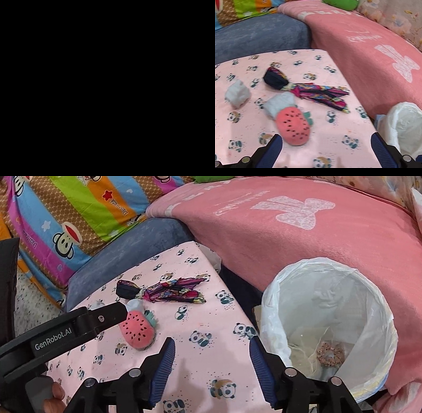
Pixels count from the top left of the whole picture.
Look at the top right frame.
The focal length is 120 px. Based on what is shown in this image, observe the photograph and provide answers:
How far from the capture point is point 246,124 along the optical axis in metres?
0.218

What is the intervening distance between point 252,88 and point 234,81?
0.074 meters

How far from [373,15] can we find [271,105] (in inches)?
45.89

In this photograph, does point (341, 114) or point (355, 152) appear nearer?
point (355, 152)

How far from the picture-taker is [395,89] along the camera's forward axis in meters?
0.374

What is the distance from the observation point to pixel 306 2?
33.44 inches

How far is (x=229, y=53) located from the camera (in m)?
0.430

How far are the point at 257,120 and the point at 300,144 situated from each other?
108mm

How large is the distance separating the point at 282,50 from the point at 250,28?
263mm

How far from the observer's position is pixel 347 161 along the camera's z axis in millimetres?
199

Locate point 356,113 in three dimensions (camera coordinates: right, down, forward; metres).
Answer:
(0.096, 0.071, 0.283)

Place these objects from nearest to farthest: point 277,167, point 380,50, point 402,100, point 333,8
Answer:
1. point 277,167
2. point 402,100
3. point 380,50
4. point 333,8

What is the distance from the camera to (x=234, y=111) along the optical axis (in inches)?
9.15

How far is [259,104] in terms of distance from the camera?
25.6 cm

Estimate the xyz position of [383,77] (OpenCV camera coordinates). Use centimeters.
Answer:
(24.0, -3.0, 40.3)

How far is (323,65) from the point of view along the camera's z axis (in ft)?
1.284

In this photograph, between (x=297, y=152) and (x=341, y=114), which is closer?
(x=297, y=152)
